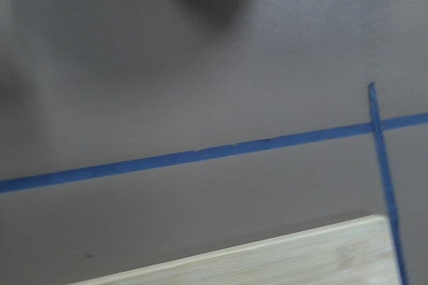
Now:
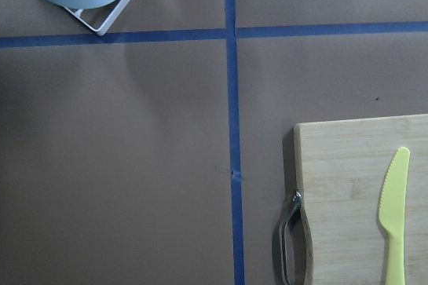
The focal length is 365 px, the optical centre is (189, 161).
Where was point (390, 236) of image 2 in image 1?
out of view
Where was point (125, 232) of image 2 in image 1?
out of view
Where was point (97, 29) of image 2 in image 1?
out of view
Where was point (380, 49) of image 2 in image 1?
[83, 198]
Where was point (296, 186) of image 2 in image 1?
out of view
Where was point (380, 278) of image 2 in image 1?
out of view
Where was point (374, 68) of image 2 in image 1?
[79, 221]
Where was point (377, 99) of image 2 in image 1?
[88, 256]
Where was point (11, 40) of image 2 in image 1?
out of view
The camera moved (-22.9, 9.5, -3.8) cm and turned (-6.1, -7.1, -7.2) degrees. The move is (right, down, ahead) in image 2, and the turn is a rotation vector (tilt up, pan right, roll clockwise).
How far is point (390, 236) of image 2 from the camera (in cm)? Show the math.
Match in image 1: out of view, so can't triangulate
Depth by eye: about 33.0 cm
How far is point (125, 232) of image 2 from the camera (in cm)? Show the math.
Match in image 1: out of view, so can't triangulate
Depth by eye: about 34.4 cm
